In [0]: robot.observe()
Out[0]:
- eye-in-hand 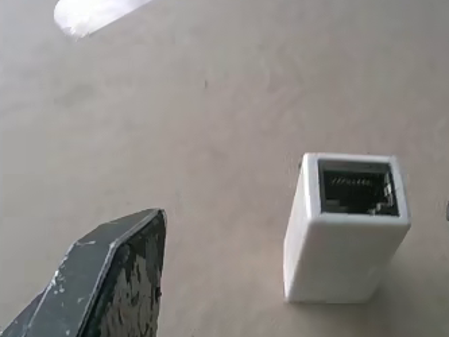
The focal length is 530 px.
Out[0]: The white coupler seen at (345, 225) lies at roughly 0.096 meters from the camera.
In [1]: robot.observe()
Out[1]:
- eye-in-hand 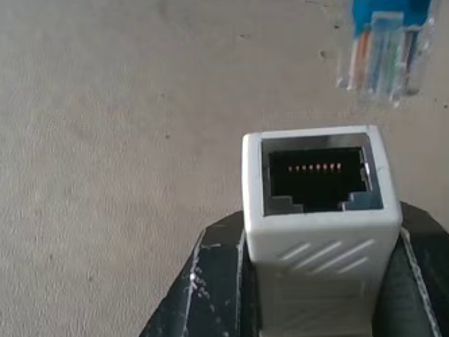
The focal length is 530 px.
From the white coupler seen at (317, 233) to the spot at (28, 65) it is 0.099 meters.
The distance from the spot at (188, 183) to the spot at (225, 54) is 0.042 meters.
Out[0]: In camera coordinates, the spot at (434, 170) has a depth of 0.148 meters.
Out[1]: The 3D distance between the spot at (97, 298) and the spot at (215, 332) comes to 0.046 meters.
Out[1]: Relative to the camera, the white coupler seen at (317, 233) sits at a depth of 0.068 meters.
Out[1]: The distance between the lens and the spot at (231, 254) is 0.074 meters.
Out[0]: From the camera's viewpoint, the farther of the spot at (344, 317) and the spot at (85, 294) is the spot at (344, 317).
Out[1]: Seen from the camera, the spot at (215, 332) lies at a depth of 0.061 meters.
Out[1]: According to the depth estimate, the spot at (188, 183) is 0.116 meters from the camera.
